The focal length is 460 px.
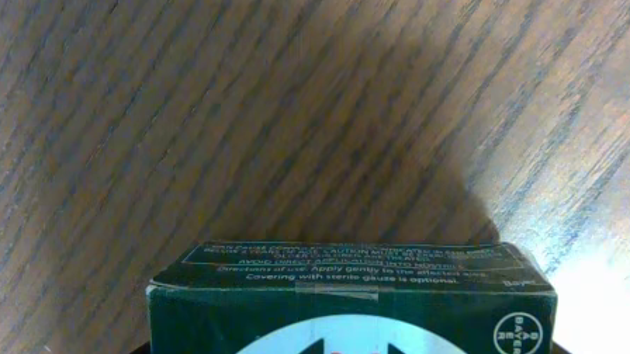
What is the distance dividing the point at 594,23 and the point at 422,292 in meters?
0.062

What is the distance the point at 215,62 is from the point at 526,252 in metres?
0.073

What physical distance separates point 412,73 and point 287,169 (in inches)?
1.21

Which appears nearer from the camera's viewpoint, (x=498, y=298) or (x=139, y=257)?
(x=498, y=298)

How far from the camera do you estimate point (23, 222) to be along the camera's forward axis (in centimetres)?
10.0

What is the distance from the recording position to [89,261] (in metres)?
0.099

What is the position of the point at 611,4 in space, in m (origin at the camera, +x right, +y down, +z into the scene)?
(0.056, -0.032, 0.082)

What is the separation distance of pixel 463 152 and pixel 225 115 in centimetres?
4.7

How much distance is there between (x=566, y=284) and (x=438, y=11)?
61 millimetres

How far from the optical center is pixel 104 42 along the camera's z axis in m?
0.093

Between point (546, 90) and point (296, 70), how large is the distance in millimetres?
48

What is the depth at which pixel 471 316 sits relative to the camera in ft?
0.212

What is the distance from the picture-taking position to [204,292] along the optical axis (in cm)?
6.8

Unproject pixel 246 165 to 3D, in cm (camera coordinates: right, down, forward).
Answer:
(-1.3, -0.2, 9.3)

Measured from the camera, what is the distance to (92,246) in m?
0.099

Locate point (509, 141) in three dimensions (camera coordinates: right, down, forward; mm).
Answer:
(38, -7, 87)

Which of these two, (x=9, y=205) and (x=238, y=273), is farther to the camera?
(x=9, y=205)

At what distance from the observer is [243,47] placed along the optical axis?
0.295 feet

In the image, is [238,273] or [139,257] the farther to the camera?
[139,257]

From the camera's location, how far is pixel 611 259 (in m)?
0.088

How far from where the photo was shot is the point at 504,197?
8.9 centimetres
